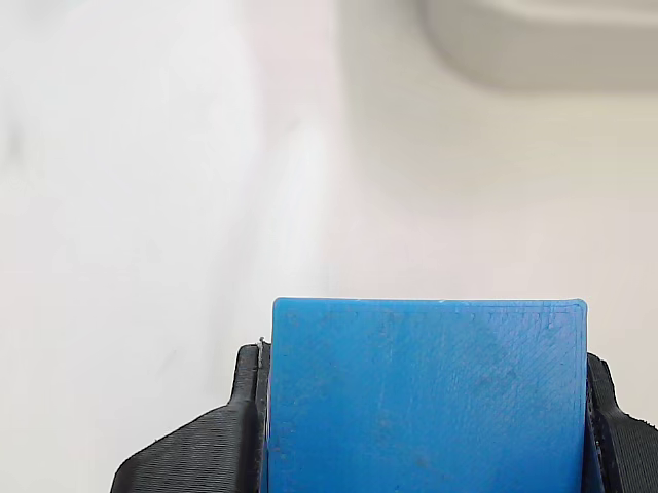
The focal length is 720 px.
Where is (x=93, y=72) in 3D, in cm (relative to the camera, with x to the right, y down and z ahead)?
(-12.3, -8.6, 31.1)

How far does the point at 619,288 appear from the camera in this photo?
0.289m

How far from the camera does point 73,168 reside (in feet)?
0.979

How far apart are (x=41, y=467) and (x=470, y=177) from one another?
0.226 meters

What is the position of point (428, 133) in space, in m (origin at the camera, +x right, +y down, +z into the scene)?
(0.035, -0.051, 0.305)

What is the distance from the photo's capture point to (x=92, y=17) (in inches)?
12.62

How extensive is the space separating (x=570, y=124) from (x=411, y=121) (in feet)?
0.245

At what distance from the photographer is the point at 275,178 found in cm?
29.8

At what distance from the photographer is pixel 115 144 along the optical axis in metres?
0.301

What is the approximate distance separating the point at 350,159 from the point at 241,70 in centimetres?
6.7

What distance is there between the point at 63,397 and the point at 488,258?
19.0 cm

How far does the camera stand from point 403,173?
300mm

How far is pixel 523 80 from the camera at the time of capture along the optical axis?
31.4cm

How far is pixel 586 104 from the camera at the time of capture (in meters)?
0.312
